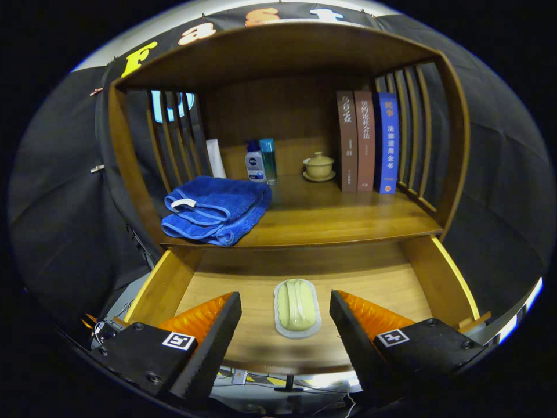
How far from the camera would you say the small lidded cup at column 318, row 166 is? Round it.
45 cm
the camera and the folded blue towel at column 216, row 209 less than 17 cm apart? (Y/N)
N
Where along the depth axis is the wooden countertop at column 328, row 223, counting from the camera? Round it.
31 cm
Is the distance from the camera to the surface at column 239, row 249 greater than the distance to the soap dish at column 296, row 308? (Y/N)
Y
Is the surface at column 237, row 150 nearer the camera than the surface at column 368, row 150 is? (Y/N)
N
